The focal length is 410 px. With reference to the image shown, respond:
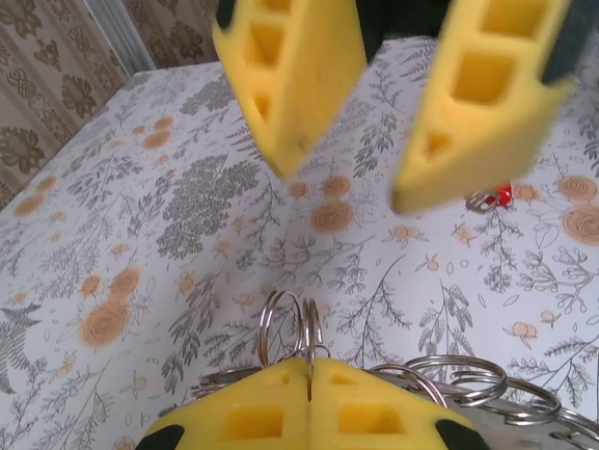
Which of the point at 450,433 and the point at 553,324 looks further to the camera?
the point at 553,324

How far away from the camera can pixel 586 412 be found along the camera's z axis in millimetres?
219

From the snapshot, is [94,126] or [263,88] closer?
[263,88]

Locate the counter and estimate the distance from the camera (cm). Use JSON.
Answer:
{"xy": [121, 218], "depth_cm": 44.8}

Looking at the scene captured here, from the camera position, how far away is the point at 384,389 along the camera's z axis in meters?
0.07

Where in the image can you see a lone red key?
(497, 195)

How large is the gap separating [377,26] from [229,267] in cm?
25.7

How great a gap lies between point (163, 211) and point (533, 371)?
364 mm

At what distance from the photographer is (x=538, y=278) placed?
27.9 cm

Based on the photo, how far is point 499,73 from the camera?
0.08 meters

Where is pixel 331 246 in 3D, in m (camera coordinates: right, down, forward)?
(0.027, 0.019, 0.346)

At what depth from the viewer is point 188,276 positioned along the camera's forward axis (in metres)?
0.36

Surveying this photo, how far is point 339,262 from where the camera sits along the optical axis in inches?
13.07

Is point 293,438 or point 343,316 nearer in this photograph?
point 293,438

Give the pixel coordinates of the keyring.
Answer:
(283, 327)

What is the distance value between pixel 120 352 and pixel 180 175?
223 mm

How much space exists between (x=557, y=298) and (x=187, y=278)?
0.29 metres

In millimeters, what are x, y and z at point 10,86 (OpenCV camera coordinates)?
(-411, -196, 574)

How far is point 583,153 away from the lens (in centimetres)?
34.6

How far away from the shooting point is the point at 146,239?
1.355 ft
